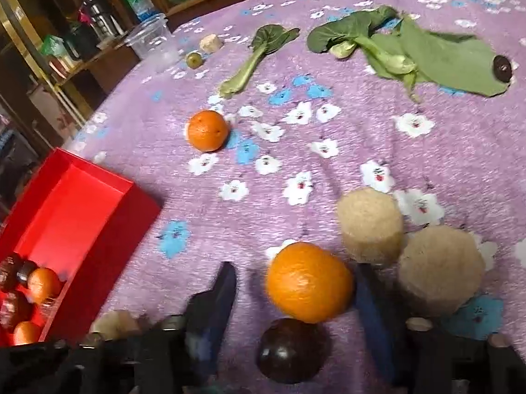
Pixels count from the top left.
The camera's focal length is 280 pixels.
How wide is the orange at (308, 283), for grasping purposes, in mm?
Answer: About 34 mm.
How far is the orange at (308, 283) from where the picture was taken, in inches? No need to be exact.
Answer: Roughly 4 in.
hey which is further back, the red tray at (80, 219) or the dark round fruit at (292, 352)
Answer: The red tray is more distant.
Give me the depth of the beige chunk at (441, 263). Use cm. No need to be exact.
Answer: Somewhere near 9 cm.
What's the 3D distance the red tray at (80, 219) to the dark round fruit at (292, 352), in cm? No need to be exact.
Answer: About 24 cm.
